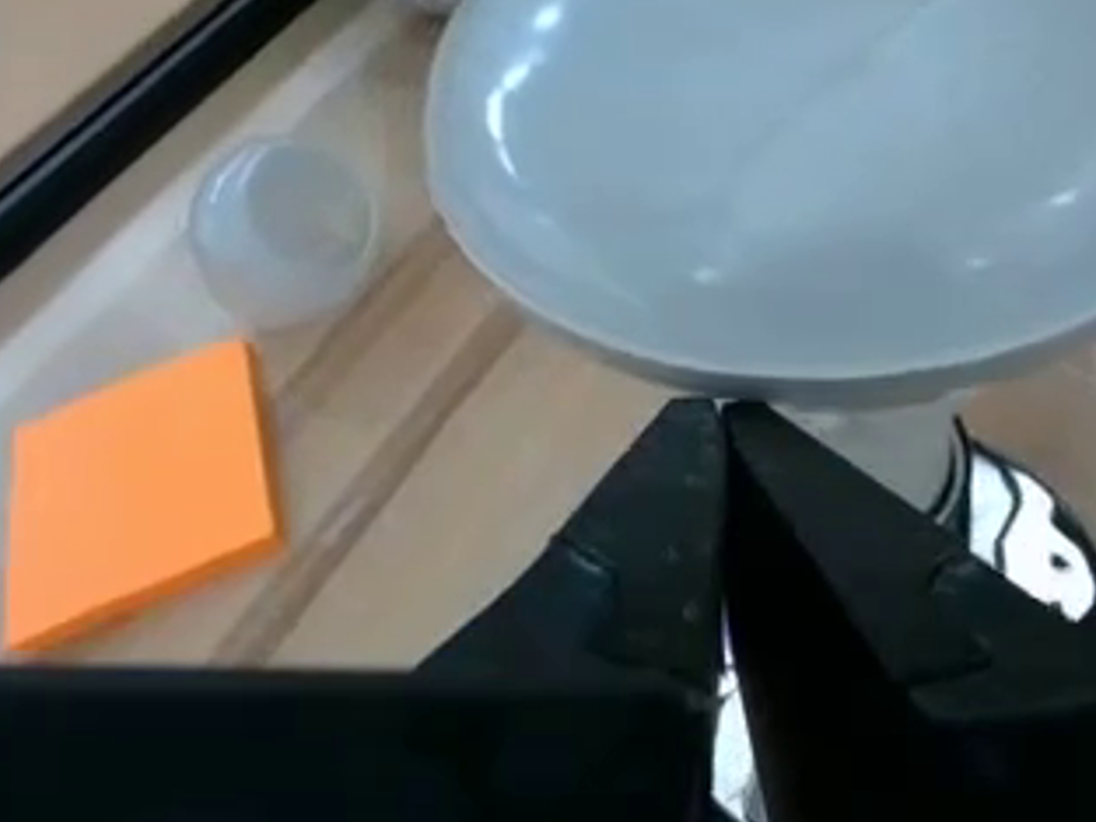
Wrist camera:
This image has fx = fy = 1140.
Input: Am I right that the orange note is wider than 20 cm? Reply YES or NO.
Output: NO
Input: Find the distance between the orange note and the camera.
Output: 31.9 cm
